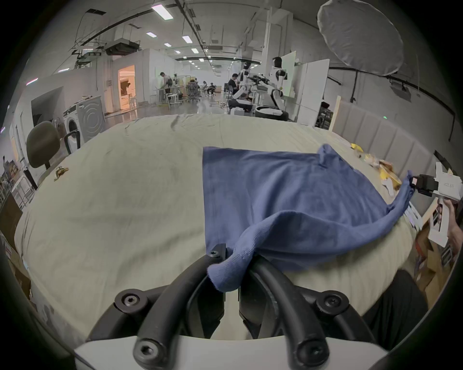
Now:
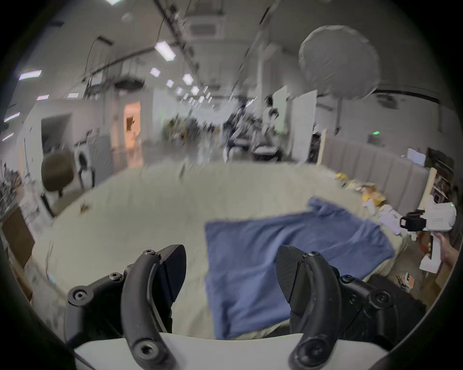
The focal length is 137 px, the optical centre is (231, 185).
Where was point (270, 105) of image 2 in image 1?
[277, 66]
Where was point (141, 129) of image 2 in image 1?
[137, 92]
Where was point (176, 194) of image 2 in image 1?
[164, 143]
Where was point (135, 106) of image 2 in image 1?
[130, 69]
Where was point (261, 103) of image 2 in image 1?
[267, 66]
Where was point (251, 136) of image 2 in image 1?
[254, 97]
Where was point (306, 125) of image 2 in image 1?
[315, 91]
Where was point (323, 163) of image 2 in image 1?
[334, 131]
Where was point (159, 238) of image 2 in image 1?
[130, 200]
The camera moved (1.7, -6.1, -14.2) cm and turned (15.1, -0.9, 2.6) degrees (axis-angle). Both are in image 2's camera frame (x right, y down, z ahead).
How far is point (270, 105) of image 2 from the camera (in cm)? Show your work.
In image 1: (277, 66)
Lens distortion: too large to triangulate
Depth by eye ≈ 271.1 cm
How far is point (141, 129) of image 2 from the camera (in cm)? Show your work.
In image 1: (137, 92)
Lens distortion: too large to triangulate
Depth by eye ≈ 562.9 cm
